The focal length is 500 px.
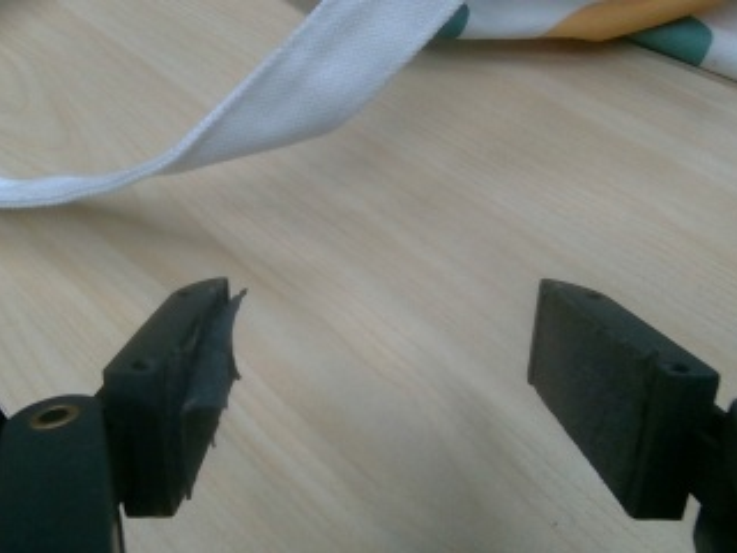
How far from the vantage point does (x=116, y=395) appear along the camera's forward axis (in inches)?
2.41

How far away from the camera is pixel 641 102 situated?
182mm

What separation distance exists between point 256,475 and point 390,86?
5.55 inches

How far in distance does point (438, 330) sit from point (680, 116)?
0.12 metres

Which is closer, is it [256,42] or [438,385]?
[438,385]

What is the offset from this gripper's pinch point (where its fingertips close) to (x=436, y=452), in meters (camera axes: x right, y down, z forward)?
(0.016, 0.036, 0.013)

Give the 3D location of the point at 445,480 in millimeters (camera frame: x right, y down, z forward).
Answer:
(19, 50, 123)

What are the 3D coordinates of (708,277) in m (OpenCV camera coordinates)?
(0.096, 0.000, 0.149)

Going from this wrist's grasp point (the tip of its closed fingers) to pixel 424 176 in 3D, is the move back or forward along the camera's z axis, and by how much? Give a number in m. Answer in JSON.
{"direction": "forward", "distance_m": 0.054}

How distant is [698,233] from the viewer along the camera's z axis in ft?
0.51

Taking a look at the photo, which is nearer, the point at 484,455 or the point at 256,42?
the point at 484,455

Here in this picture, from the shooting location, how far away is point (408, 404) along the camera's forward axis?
132 mm

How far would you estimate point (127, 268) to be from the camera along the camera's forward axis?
0.15m

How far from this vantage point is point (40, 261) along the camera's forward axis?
0.501ft

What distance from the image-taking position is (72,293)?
14.7 centimetres

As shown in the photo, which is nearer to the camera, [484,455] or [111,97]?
[484,455]

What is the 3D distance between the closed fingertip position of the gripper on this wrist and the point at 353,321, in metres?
0.03

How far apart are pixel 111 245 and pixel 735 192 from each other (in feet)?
0.65

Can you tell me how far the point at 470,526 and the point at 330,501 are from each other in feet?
0.11

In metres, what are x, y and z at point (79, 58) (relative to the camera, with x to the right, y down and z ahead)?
(-0.120, -0.091, 0.199)

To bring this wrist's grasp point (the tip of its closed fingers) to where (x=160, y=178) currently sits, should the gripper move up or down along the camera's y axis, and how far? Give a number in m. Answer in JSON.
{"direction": "up", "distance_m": 0.042}

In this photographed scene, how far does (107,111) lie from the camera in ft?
0.60

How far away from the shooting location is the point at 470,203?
0.16 m

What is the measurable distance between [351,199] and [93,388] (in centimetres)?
9.4

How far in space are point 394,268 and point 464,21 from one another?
0.10m
